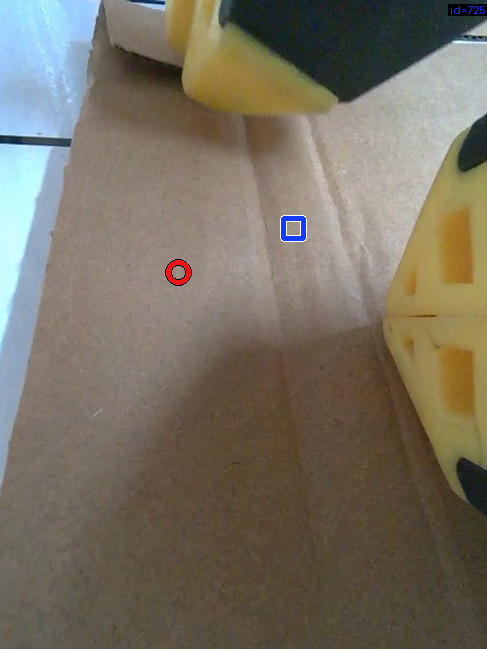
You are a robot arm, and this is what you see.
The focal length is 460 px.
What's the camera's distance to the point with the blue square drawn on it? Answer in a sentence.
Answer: The camera sees the point with the blue square drawn on it at a depth of 4.4 in.
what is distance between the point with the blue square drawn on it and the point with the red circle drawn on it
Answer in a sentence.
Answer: The direct distance between the point with the blue square drawn on it and the point with the red circle drawn on it works out to 1.2 in.
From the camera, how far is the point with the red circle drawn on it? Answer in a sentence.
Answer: From where the picture was taken, the point with the red circle drawn on it is about 3.9 in away.
